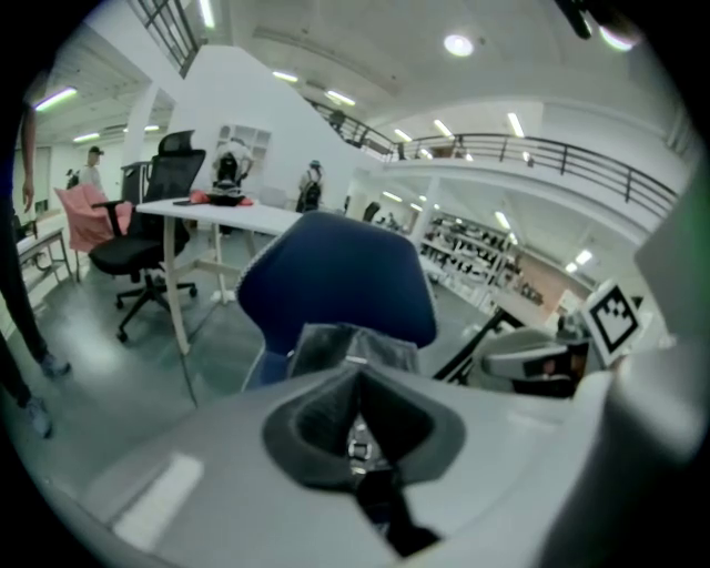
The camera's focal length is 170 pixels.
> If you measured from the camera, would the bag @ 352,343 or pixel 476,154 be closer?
The bag @ 352,343
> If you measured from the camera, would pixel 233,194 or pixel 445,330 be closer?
Pixel 233,194
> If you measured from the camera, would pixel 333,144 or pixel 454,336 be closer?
Pixel 454,336
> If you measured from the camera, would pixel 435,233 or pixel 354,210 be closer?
Pixel 354,210
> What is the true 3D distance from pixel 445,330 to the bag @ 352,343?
6.7 ft
